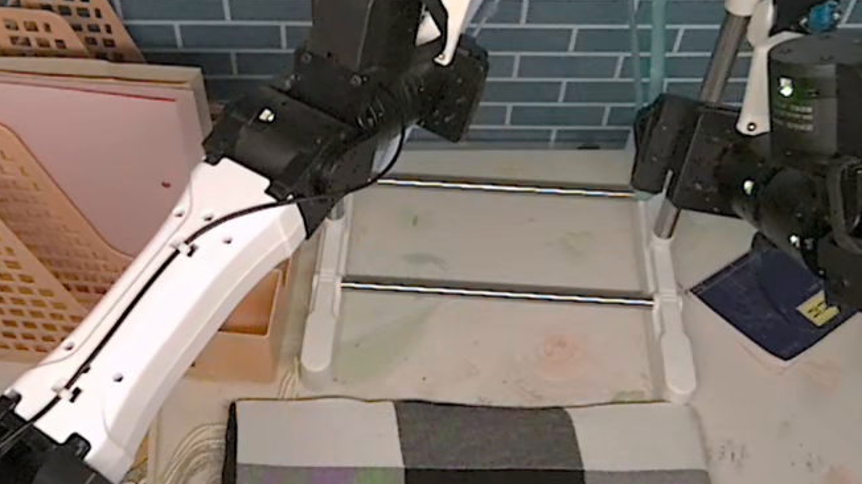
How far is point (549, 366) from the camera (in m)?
1.04
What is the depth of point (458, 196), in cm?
115.4
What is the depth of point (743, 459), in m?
0.97
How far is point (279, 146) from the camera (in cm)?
55.7
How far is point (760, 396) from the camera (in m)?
1.04
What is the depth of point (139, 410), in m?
0.51
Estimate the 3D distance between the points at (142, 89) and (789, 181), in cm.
55.2
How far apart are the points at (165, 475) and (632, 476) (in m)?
0.45
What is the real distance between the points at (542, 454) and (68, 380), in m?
0.56
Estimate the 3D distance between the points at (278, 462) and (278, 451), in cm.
1.1
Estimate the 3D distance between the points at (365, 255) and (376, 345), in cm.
12.7
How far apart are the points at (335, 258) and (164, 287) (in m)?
0.56
